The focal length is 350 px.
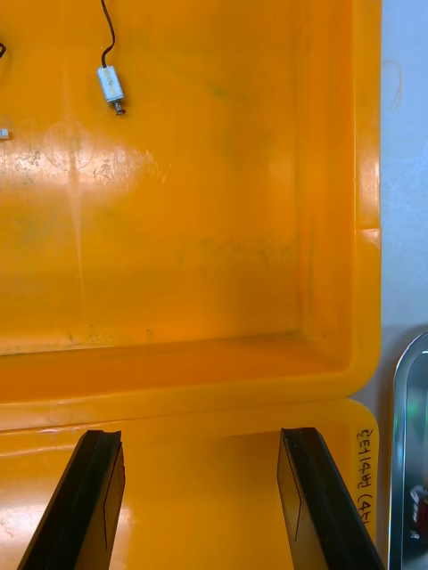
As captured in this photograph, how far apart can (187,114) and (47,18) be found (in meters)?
0.102

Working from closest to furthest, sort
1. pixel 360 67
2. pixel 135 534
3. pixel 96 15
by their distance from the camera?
pixel 360 67
pixel 96 15
pixel 135 534

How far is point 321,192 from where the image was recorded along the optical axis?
21.7cm

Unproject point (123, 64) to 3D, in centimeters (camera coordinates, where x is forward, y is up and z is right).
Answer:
(22.2, 13.6, -5.2)

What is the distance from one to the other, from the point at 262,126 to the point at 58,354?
0.677 feet

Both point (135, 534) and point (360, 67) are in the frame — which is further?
point (135, 534)

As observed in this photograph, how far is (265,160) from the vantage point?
239 millimetres

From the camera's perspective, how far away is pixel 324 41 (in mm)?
202

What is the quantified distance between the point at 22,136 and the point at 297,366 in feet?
0.719

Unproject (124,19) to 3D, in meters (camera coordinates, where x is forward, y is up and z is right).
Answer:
(0.219, 0.163, -0.051)

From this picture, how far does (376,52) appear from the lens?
17.6 cm

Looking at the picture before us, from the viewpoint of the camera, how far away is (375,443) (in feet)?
0.653

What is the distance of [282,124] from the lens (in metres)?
0.238

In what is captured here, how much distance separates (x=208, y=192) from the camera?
0.237m

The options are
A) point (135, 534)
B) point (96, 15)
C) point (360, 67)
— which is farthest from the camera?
point (135, 534)

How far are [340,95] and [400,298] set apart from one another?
15.9cm

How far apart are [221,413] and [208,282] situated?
0.090 m

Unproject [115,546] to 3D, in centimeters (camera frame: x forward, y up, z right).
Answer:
(25.5, -19.9, -6.6)

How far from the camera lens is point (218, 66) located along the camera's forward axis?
22.9 centimetres

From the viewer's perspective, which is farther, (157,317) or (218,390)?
(157,317)

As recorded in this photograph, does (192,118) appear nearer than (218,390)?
No

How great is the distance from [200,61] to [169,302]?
0.160 meters

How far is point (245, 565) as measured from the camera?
0.886 feet
